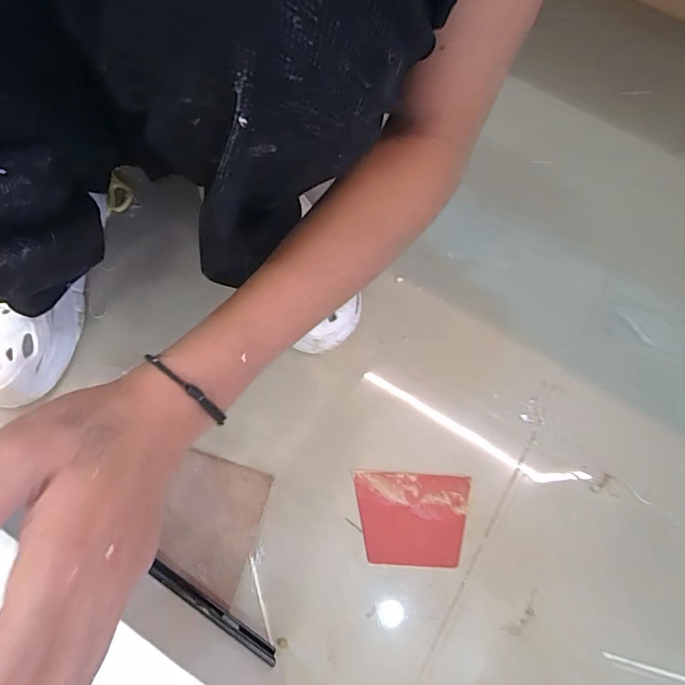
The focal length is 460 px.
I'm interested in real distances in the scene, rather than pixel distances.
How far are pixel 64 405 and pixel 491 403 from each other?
415 millimetres

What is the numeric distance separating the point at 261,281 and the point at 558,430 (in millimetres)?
363

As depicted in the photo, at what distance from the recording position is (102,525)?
16.8 cm

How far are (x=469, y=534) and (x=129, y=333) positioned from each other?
401mm

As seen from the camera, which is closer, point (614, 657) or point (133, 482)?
point (133, 482)

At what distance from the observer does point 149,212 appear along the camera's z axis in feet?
1.73

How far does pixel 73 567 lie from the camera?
15.2 cm

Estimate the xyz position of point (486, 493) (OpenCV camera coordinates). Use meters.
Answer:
(0.137, 0.146, 0.449)

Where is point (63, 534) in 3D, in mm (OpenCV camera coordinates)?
(-98, 67, 153)

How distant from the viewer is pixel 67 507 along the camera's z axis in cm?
15.7

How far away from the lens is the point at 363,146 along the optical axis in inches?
8.94

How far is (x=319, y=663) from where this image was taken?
0.40 metres

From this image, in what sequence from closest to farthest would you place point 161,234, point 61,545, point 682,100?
1. point 61,545
2. point 161,234
3. point 682,100

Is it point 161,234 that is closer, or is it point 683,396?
point 683,396

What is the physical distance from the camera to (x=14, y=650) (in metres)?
0.13

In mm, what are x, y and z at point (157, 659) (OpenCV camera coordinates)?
(-113, 192, 265)

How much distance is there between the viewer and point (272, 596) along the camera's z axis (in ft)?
1.34

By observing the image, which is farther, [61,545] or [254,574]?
[254,574]

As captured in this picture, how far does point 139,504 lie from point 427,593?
0.33 meters

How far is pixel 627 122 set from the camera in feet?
2.82

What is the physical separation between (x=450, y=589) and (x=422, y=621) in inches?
1.52

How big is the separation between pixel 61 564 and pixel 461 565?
14.82 inches

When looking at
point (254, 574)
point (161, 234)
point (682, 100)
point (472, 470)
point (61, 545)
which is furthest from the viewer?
point (682, 100)
